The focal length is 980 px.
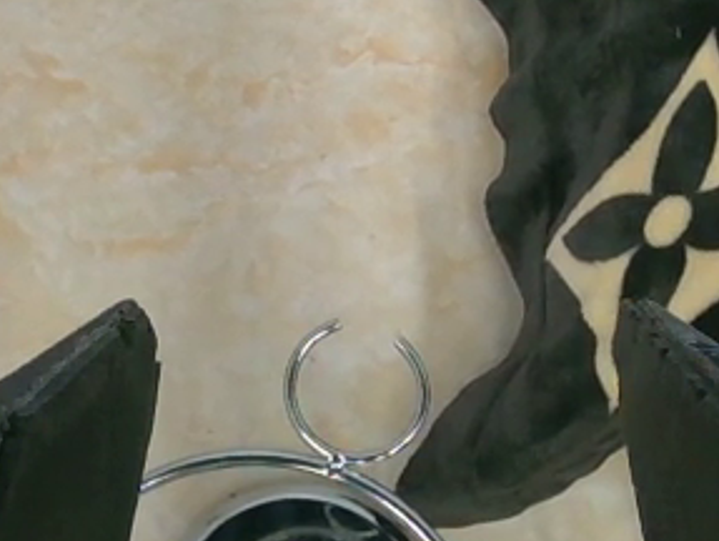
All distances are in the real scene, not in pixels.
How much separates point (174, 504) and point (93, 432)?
0.43 m

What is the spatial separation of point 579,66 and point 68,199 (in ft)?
1.01

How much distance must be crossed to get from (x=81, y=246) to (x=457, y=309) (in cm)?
22.1

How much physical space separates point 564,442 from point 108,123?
1.101 ft

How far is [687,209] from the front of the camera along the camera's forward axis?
408 mm

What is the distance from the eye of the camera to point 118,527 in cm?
13.3

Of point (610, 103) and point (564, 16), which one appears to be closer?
point (610, 103)

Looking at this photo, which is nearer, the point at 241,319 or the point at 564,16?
the point at 564,16

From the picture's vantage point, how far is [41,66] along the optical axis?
2.006 feet

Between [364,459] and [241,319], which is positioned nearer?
[364,459]

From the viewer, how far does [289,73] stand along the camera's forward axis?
24.05 inches

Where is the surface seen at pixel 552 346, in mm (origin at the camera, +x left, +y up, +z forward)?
(-88, -34, 446)

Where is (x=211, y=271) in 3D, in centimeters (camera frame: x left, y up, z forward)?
(8.5, 0.0, 57.1)

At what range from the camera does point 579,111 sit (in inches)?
18.81

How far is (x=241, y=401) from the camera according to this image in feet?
1.80

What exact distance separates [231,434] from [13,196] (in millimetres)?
195

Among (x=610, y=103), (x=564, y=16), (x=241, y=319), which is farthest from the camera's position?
(x=241, y=319)

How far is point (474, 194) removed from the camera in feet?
1.93

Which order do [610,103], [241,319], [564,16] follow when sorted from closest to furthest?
1. [610,103]
2. [564,16]
3. [241,319]

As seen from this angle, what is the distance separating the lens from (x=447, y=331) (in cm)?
56.2

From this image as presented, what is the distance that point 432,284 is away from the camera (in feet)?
1.87

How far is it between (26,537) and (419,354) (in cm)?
46.4

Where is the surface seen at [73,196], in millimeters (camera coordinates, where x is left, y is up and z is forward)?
(170, 45, 584)
